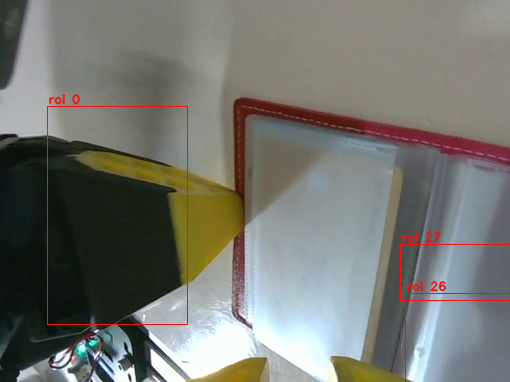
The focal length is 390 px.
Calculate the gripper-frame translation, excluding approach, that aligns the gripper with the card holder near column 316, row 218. Right by 0.6cm; up by 1.6cm.
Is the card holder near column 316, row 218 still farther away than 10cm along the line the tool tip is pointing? No.
